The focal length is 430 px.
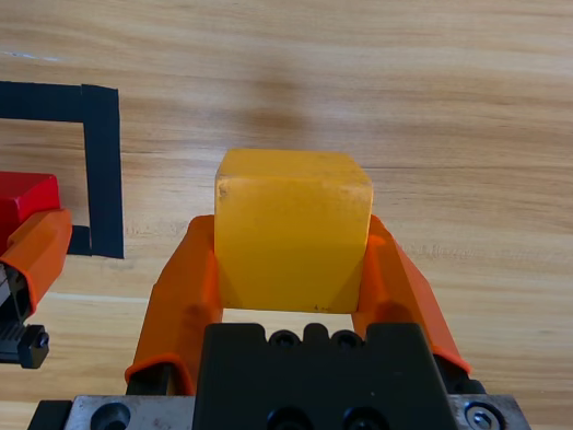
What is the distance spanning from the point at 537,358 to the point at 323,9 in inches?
10.84

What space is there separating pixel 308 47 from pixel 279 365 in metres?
0.188

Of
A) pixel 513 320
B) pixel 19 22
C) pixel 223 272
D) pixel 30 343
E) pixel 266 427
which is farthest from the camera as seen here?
pixel 513 320

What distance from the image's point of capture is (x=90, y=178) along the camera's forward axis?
24.2cm

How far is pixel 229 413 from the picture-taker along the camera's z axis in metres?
0.067

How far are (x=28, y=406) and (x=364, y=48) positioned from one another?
0.327 m

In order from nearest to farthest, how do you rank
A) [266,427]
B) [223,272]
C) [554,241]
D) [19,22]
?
[266,427], [223,272], [19,22], [554,241]

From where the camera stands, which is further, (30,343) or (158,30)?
(158,30)

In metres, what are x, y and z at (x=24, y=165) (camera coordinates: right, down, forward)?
(-0.150, -0.028, 0.236)

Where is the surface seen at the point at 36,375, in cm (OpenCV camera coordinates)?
(-17.4, 11.2, 29.0)

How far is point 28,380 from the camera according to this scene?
291mm

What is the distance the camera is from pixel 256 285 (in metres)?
0.125

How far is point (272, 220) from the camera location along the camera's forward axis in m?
0.119

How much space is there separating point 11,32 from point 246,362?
22.6cm

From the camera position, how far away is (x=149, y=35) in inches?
8.51

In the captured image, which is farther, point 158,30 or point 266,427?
point 158,30

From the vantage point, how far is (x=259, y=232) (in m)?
0.120

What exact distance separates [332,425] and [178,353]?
38 mm

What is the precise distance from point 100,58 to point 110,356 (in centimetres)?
19.2

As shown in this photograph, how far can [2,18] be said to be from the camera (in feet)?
0.683

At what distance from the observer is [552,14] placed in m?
0.225

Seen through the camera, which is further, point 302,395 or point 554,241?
point 554,241

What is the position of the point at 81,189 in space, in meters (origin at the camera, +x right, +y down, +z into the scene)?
(-0.120, -0.015, 0.244)
